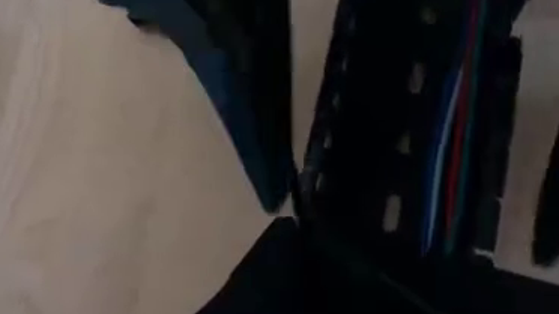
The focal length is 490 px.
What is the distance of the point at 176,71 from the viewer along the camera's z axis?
0.674ft

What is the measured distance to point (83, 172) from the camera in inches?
8.10

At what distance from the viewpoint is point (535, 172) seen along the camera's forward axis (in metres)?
0.159

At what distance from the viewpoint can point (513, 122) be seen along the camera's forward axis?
0.539ft

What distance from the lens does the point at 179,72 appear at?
20.5 centimetres

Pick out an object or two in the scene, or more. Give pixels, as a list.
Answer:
- thin cables (459, 105)

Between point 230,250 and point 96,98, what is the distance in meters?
0.093

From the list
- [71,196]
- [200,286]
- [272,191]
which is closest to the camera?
[272,191]

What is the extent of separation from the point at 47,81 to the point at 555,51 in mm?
208

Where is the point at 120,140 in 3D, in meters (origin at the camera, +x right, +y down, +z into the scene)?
(-0.068, -0.007, 0.205)

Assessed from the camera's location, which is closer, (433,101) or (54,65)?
(433,101)

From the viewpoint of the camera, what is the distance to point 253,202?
184 mm

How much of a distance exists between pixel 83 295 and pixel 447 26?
0.166 metres

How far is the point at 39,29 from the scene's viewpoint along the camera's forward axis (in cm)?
23.0

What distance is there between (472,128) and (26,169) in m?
0.184

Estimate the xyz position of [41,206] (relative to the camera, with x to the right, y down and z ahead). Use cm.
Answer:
(-10.4, 2.2, 20.7)

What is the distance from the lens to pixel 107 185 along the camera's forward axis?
20.1cm

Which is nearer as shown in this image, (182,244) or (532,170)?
(532,170)
